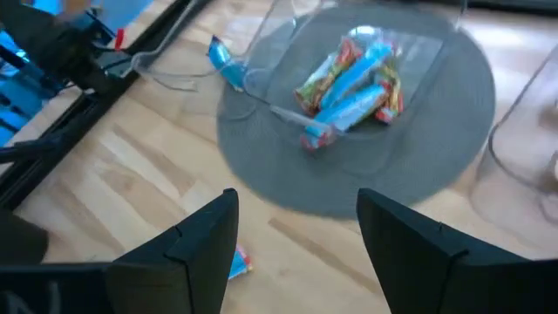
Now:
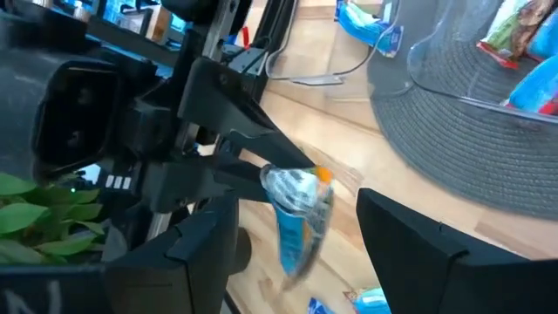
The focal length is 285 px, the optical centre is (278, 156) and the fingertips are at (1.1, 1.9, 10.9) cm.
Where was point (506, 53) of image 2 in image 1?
[307, 103]
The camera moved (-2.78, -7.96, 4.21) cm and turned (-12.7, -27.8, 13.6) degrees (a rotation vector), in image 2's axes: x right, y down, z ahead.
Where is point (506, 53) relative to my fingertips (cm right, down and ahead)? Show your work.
Match in image 1: (307, 103)
Lens distortion: small
Without the rotation = (307, 103) rotated by (12.7, 27.8, -13.6) degrees = (448, -11)
Shift in y = -11 − 53 = -64 px
Pixels from centre = -11 − 156 = -167 px
Depth = (focal length × move down − pixels from centre × move ahead) ÷ shift = (285 × (-7.96) − (-167) × 4.21) ÷ (-64) = (-2268.6 − (-703.07)) ÷ (-64) = -1565.53 ÷ (-64) = 24.5 cm
Right of the camera ≈ 19.9 cm
Down from the camera ≈ -9.0 cm
From the fingertips = (right, down, depth) − fingertips = (19.9, -9.0, 24.5) − (1.1, 1.9, 10.9) = (18.8, -10.9, 13.6) cm
Would the fingertips close on that exact spot? no
